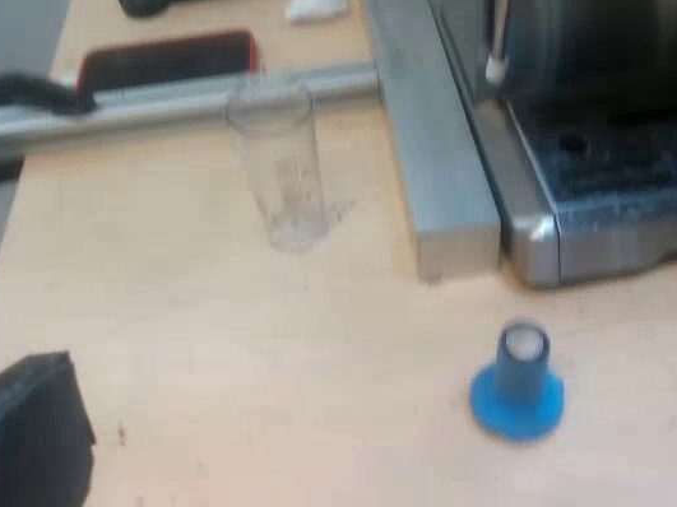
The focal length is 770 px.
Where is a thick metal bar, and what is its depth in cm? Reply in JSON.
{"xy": [449, 200], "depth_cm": 47.0}
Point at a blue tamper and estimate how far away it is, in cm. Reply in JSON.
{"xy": [518, 398], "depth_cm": 40.6}
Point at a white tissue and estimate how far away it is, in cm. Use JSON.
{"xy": [319, 0], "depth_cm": 69.2}
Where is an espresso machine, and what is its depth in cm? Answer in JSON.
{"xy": [597, 17], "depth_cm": 49.4}
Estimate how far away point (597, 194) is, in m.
0.46
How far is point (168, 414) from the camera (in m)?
0.44
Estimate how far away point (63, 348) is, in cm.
48.2
